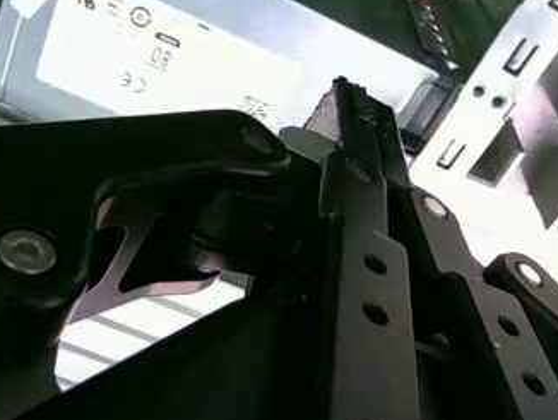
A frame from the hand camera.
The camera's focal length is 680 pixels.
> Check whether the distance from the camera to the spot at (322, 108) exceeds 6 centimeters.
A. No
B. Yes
B. Yes
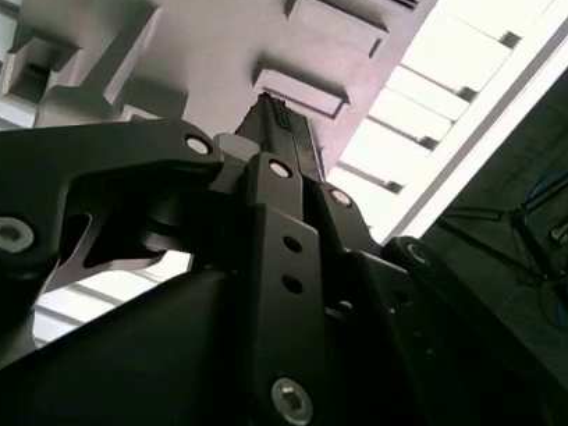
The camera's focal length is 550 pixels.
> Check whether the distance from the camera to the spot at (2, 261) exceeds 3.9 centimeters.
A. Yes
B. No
A. Yes
